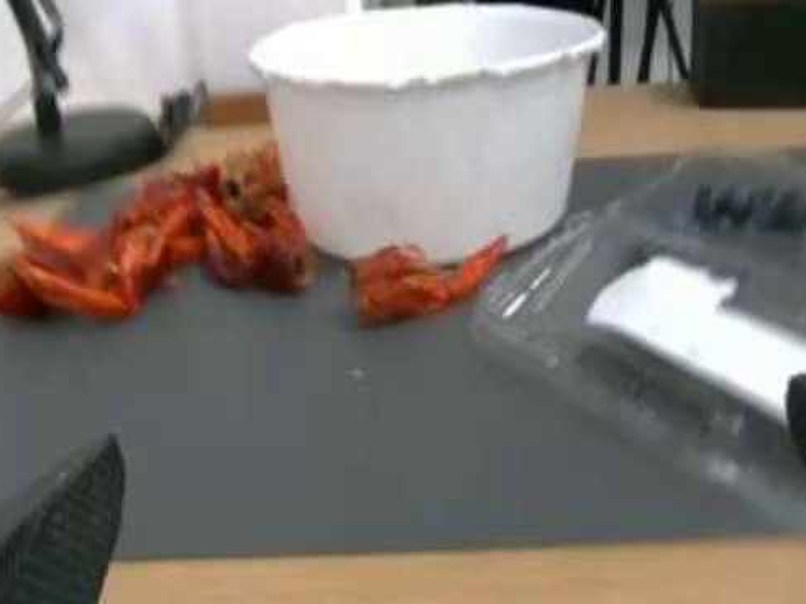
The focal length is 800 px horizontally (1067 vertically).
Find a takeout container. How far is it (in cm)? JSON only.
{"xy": [430, 118], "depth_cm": 43.0}
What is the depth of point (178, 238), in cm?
50.5
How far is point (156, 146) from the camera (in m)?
0.708
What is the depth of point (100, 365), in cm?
40.8
